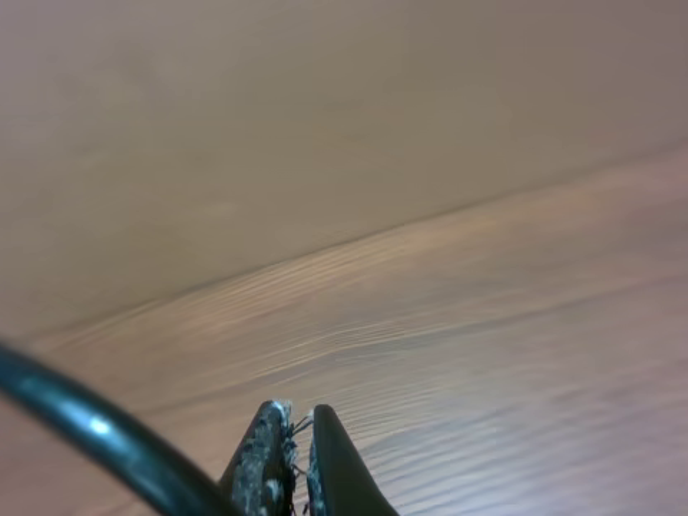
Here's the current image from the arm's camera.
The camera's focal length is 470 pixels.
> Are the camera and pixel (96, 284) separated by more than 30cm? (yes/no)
Yes.
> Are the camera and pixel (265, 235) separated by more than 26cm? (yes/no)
Yes.
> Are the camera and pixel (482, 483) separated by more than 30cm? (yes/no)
Yes.
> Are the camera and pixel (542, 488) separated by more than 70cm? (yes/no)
No.
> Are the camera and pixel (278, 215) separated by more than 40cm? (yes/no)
Yes.
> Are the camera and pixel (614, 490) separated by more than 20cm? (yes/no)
Yes.
